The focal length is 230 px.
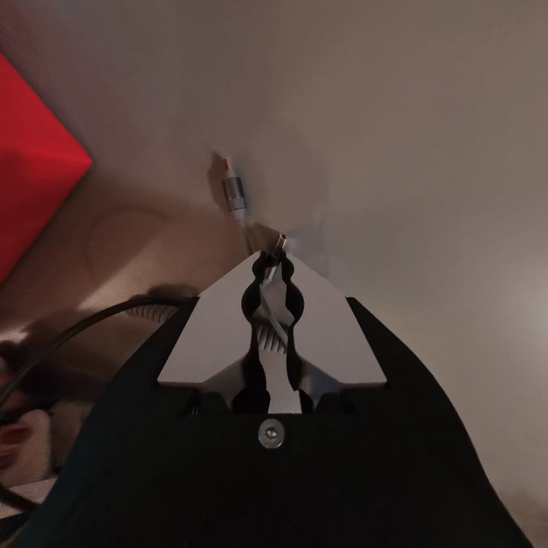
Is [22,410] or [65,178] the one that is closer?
[65,178]

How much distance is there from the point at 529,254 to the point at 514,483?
18.7cm

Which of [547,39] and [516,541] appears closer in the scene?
[516,541]

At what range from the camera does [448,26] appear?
0.354 feet

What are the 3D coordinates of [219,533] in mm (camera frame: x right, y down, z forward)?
(-9, 43, 38)

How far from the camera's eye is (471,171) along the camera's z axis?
0.124 m

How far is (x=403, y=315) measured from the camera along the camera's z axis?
0.155m

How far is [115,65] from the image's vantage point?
0.450ft

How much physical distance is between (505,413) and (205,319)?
0.222 meters

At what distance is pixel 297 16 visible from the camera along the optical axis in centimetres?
11.6

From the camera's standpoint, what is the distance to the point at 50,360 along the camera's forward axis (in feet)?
0.745

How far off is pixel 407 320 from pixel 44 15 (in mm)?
291

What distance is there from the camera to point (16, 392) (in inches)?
7.49

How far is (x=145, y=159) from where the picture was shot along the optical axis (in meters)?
0.152

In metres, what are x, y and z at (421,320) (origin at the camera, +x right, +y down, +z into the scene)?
(0.098, 0.031, 0.154)

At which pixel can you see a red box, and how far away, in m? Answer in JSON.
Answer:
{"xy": [32, 166], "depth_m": 0.122}

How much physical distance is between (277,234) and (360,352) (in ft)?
0.321

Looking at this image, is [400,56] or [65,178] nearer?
[400,56]
